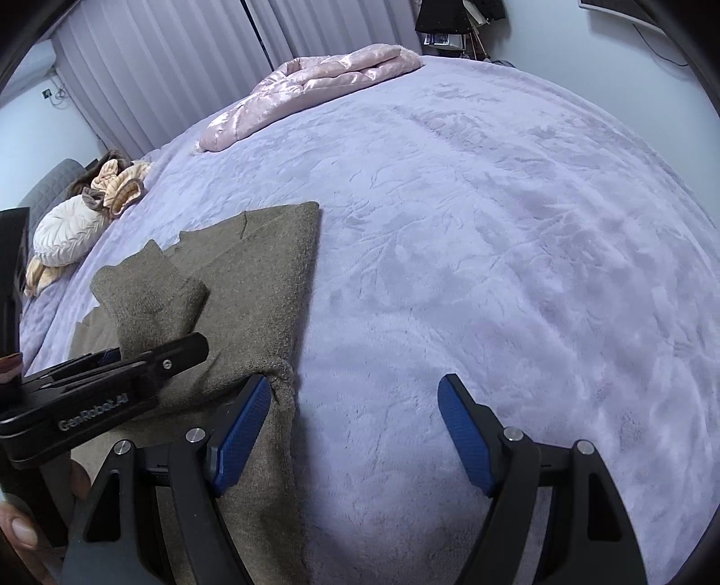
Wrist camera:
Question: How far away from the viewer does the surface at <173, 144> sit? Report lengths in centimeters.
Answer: 86.3 cm.

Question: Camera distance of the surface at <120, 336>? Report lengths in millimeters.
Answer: 134 mm.

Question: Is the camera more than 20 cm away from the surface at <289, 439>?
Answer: No.

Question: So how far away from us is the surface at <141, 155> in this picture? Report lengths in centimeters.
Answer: 133.2 cm.

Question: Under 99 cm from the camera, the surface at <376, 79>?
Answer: Yes.

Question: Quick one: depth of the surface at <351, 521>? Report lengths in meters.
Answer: 0.095 m.

